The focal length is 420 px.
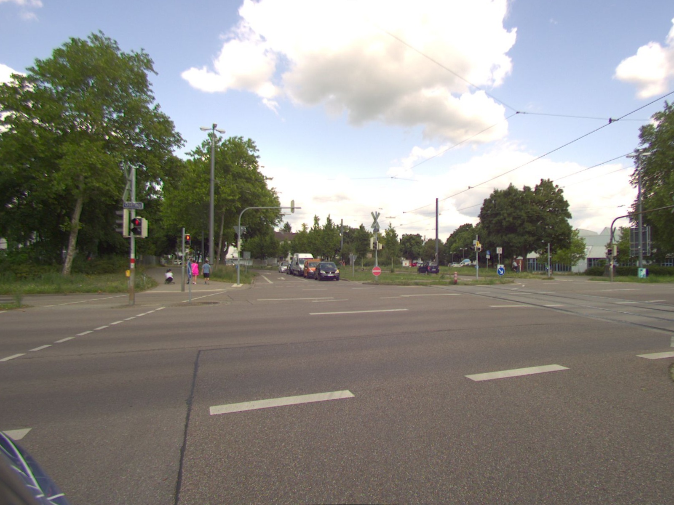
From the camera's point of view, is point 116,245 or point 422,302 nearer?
point 422,302

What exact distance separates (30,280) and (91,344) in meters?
20.4

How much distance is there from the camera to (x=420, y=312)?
1185cm

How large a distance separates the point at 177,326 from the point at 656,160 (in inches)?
1903

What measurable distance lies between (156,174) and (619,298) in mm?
25444

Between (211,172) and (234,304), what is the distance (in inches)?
1092

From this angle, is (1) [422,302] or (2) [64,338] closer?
(2) [64,338]

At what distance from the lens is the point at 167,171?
28.0 m

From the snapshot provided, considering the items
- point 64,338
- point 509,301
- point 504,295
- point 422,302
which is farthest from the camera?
point 504,295

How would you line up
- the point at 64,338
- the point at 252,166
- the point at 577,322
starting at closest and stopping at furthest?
the point at 64,338 → the point at 577,322 → the point at 252,166

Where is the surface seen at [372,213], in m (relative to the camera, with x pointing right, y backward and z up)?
(2.71, -31.70, 2.85)

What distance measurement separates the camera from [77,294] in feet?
67.0

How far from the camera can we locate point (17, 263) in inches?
1082

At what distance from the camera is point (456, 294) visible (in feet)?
63.0

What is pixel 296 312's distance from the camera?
477 inches

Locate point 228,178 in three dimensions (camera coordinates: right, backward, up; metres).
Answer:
(-11.20, -44.09, 7.46)

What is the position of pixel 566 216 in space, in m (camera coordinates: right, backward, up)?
(31.29, -55.91, 4.79)

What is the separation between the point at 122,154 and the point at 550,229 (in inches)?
1935

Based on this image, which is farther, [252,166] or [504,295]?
[252,166]

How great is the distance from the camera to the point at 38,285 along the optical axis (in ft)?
75.0

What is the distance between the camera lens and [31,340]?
26.3ft

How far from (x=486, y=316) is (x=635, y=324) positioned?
10.7 ft

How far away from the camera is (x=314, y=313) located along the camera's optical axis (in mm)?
11852
